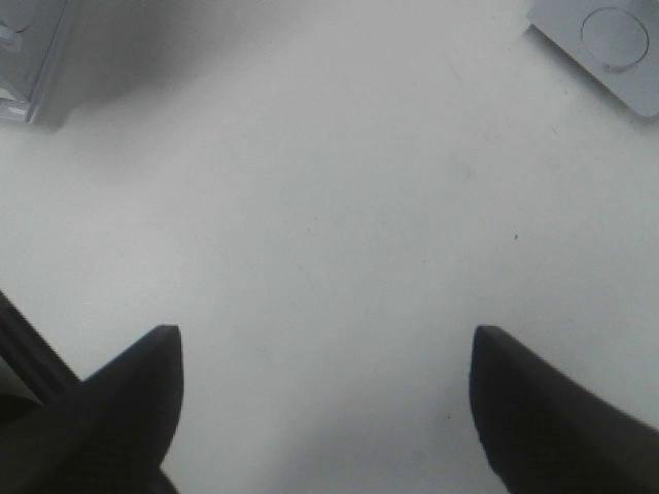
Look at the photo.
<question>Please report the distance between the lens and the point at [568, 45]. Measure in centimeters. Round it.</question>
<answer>29 centimeters</answer>
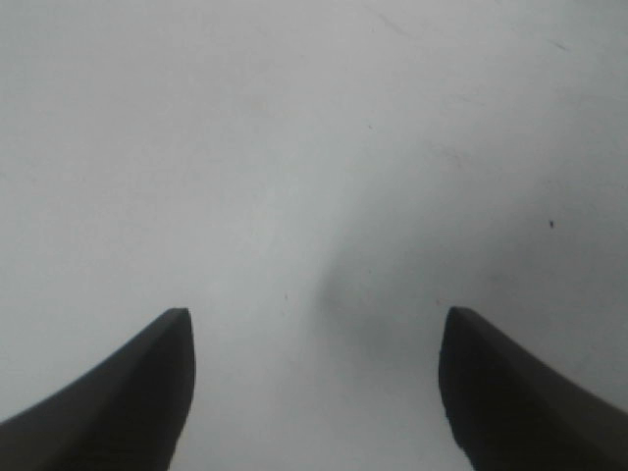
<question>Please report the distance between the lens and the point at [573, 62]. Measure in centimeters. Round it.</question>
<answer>19 centimeters</answer>
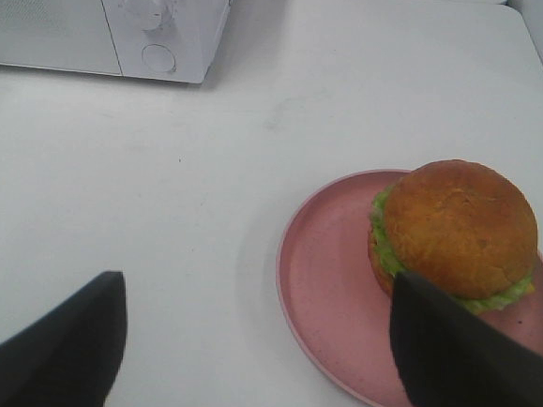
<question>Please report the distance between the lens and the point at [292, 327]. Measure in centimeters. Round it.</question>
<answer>34 centimeters</answer>
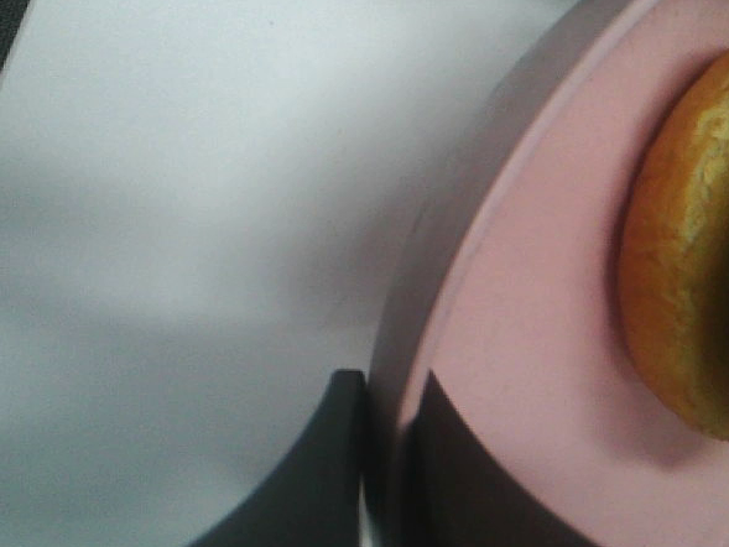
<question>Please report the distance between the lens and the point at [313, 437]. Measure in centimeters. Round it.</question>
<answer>9 centimeters</answer>
